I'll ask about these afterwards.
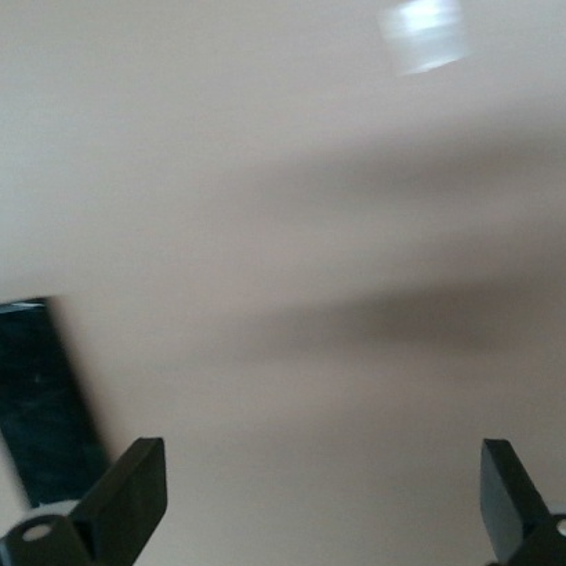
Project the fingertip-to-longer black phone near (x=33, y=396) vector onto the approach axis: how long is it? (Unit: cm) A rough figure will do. 17
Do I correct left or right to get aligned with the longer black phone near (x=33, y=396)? left
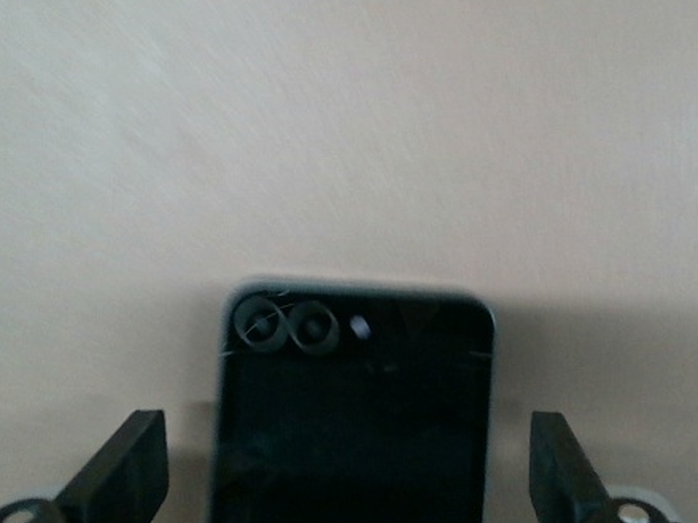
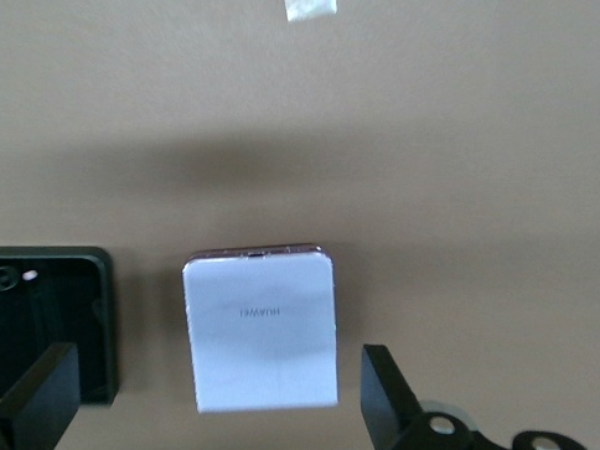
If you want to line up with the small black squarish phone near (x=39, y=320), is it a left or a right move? left
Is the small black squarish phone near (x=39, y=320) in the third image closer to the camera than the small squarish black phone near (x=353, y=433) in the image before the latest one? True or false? false
